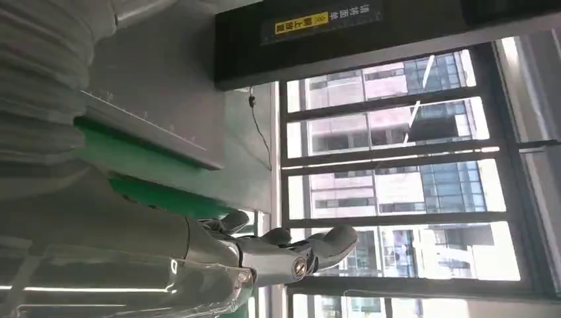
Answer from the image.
From where this photo was taken, how far away is point <234, 55>? No need to be exact. Answer: Its depth is about 43 centimetres.
Find the distance between point <482, 16> and the camera. No need to be exact. Answer: 36 centimetres from the camera.
is point <227, 53> further away than 95 centimetres from cam
Reply YES or NO. Answer: NO
